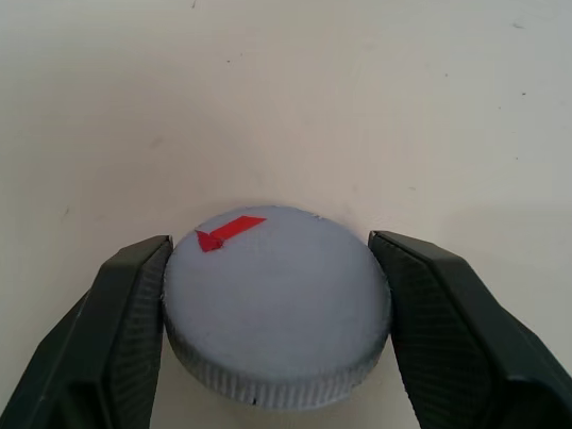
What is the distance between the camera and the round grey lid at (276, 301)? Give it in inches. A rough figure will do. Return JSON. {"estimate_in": 3}
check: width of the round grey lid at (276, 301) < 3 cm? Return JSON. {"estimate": false}
